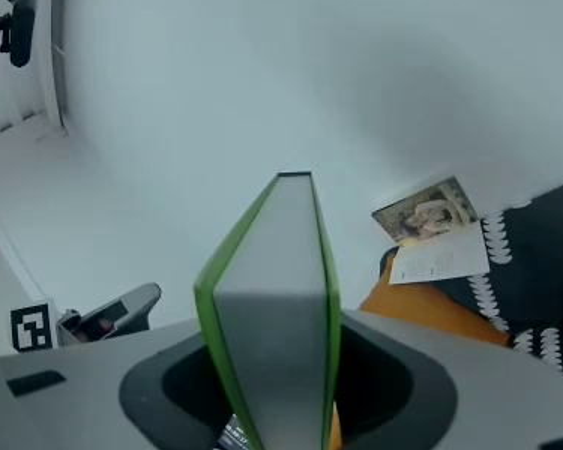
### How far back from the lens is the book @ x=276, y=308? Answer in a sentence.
I'd estimate 2.8 in.

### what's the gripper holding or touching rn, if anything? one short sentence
It's holding a block-like item with green sides and a pale grey-white face, possibly a closed book.

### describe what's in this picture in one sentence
A wrist camera view of a black gripper with a green-edged item in front of a pale surface, with an open printed booklet, something orange and dark patterned fabric to the right, and a black-and-white square marker at the left.

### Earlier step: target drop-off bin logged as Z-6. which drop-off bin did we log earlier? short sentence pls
The logged drop-off bin is Z-6.

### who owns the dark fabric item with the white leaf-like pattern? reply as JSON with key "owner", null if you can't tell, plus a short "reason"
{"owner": null, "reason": "can't tell ownership from the photo"}

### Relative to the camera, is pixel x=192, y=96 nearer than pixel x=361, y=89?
No

